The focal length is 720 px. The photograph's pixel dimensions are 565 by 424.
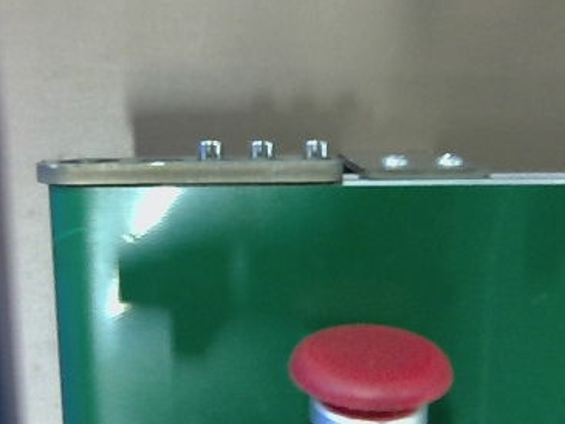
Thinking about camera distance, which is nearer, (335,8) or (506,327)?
(506,327)

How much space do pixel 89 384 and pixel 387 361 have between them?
8.2 cm

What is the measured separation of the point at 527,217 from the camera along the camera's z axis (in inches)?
7.55

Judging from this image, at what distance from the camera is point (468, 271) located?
0.195 meters

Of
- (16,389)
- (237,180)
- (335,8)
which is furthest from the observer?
(16,389)

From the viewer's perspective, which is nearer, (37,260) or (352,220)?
(352,220)

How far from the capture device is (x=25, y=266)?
10.40 inches

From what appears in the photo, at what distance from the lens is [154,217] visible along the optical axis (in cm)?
19.1

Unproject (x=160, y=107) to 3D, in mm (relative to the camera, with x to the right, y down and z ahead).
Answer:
(-44, -37, 254)

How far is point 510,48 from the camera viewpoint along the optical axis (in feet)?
0.824

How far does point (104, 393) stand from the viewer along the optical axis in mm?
200

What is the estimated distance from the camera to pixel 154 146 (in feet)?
0.841

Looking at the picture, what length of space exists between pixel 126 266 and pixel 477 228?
9.5 centimetres

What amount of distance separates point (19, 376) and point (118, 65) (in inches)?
4.83

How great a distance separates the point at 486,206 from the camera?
0.627ft

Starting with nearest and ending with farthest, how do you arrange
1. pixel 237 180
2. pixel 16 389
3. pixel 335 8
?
pixel 237 180 < pixel 335 8 < pixel 16 389

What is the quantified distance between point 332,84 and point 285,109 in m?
0.019

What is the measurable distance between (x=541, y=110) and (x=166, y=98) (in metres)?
0.133

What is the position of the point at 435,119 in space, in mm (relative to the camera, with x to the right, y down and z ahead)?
(55, -33, 255)

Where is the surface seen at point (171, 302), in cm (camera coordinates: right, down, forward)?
(-3.0, 2.5, 19.5)

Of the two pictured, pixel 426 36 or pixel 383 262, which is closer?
pixel 383 262

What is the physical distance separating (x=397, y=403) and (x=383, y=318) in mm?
23

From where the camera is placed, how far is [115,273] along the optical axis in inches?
7.62
